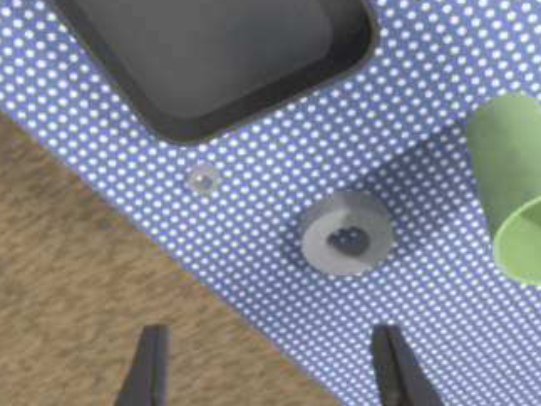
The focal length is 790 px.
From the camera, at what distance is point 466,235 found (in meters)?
0.59

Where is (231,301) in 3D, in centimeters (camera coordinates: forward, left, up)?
(62.2, 3.0, -7.7)

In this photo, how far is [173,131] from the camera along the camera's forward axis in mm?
488

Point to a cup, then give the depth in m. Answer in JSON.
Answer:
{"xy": [530, 173], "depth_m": 0.440}

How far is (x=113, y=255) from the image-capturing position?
1.58 meters

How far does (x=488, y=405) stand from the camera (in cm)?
73.1

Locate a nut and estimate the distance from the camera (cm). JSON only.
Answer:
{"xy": [203, 171], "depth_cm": 52.3}

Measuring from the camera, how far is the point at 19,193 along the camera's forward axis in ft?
4.80

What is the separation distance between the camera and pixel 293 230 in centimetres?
57.6

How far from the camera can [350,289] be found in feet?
2.04

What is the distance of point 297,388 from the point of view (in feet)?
6.25
